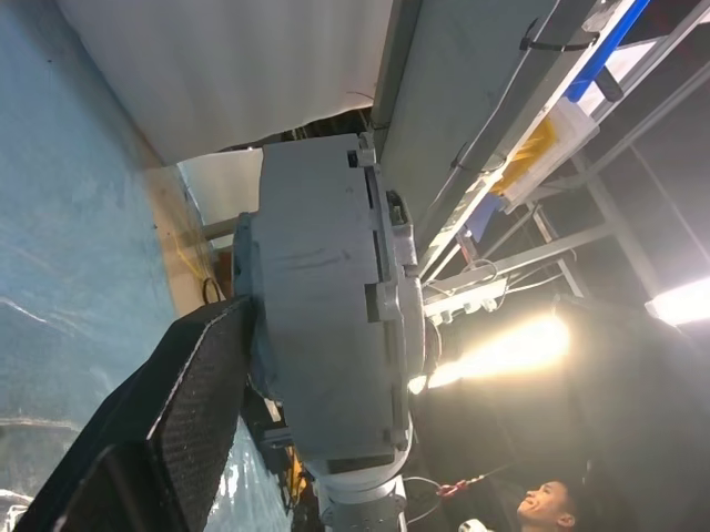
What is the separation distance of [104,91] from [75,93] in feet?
0.402

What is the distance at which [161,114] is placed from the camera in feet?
2.005

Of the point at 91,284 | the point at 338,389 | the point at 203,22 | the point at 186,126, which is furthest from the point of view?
the point at 186,126

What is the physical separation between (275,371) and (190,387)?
37 mm

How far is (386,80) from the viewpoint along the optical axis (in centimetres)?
69.4

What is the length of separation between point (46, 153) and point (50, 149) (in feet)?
0.044

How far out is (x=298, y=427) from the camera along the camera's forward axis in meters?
0.111

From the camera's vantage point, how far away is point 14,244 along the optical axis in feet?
0.769

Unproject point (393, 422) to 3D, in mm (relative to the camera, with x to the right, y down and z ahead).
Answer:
(9, 40, 114)

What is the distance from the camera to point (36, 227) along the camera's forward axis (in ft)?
0.863

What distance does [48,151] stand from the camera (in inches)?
12.33

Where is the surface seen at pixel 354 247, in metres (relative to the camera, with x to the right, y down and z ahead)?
(-0.001, -0.005, 0.102)

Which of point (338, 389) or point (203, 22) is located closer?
point (338, 389)

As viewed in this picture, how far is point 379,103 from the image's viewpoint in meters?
0.740

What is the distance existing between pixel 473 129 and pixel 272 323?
0.431 metres

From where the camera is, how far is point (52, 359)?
0.237 meters

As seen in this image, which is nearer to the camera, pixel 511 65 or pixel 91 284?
pixel 91 284

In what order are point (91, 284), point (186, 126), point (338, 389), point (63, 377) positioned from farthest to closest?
1. point (186, 126)
2. point (91, 284)
3. point (63, 377)
4. point (338, 389)

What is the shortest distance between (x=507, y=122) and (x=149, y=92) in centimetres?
45.5

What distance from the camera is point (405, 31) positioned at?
0.609 metres

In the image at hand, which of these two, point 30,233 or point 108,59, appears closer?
point 30,233

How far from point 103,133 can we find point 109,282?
0.209 metres

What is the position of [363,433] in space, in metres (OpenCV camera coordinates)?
(0.001, 0.044, 0.115)
